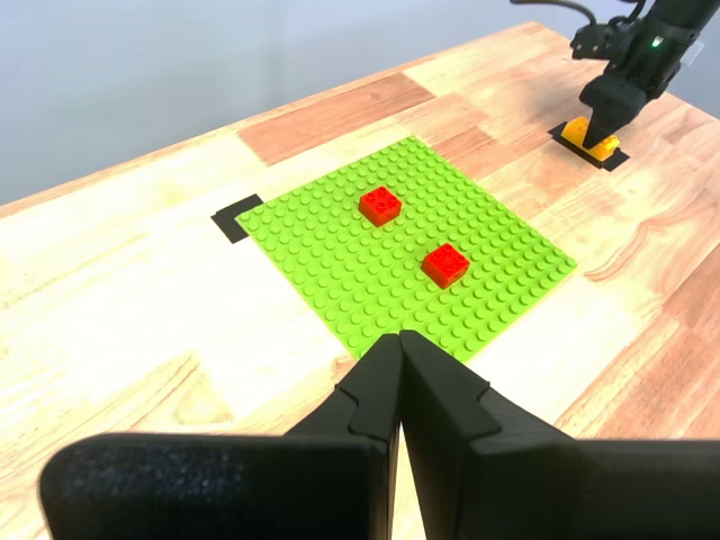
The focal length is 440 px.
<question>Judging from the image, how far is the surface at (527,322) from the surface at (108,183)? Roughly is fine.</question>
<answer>approx. 446 mm</answer>
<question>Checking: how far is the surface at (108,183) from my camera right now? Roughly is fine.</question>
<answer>approx. 463 mm</answer>
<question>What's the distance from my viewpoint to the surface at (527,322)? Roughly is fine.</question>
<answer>approx. 413 mm</answer>
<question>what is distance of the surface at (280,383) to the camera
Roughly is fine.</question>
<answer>approx. 352 mm</answer>
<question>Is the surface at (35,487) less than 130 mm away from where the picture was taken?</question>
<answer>no</answer>
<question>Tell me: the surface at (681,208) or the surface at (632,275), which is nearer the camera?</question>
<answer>the surface at (632,275)</answer>
